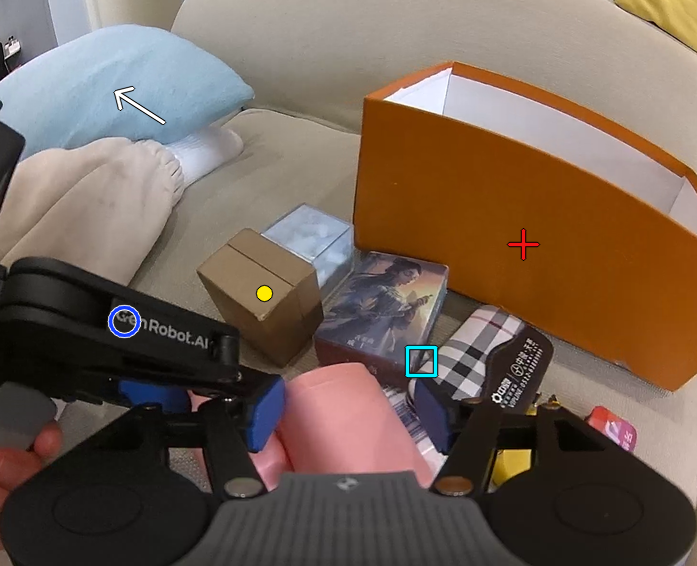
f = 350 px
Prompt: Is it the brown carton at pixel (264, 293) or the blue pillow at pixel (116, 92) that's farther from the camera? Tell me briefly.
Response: Farther: the blue pillow

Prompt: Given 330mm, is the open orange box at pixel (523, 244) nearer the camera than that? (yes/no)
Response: Yes.

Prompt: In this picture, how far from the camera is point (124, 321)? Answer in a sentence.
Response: Its depth is about 78mm.

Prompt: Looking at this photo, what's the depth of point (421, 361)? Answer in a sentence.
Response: It's roughly 204mm from the lens.

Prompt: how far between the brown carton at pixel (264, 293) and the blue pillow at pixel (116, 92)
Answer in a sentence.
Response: That's roughly 287mm.

